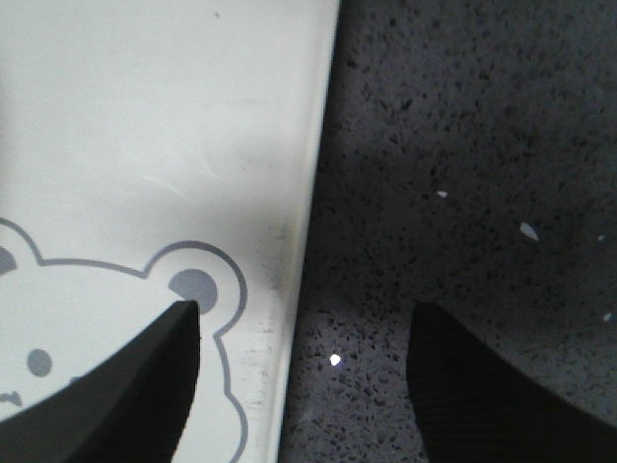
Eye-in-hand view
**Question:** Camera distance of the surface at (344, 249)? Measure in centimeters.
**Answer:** 16.4 centimeters

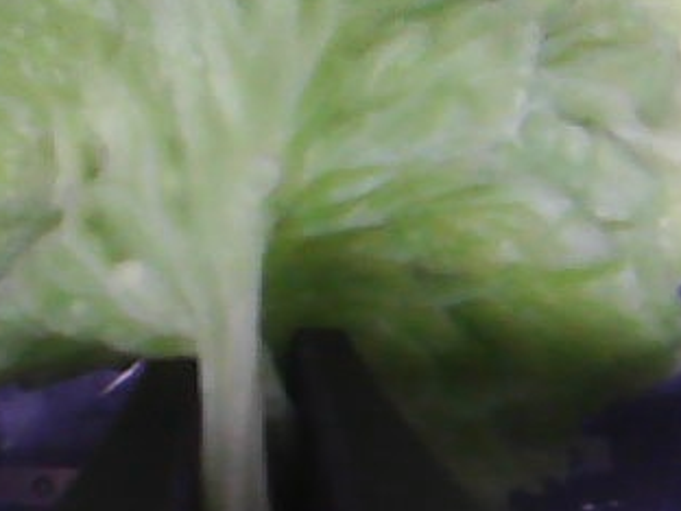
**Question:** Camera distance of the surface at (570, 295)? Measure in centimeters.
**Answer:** 11.2 centimeters

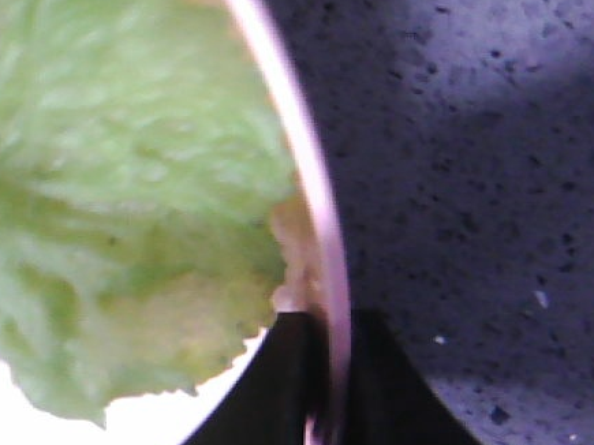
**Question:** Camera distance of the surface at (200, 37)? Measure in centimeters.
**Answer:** 10.0 centimeters

